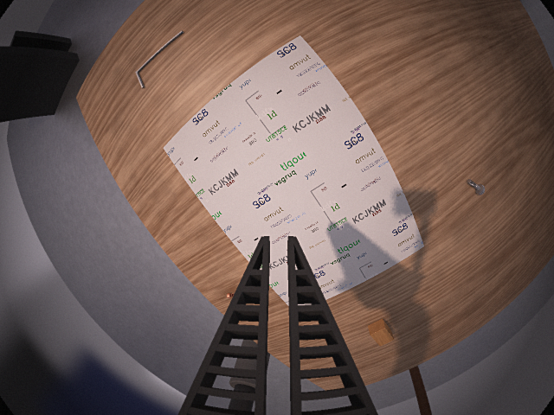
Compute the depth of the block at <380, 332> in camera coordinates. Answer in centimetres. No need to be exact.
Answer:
Estimated at 26 cm.
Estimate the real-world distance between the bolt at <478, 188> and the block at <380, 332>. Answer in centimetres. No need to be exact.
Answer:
The distance is about 26 cm.
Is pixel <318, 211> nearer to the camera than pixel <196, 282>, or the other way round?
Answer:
The closer one is pixel <318, 211>.
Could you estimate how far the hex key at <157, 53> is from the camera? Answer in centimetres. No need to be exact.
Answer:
It's roughly 19 cm from the lens.
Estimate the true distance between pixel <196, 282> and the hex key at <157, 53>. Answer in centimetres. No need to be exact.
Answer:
I get 34 cm.
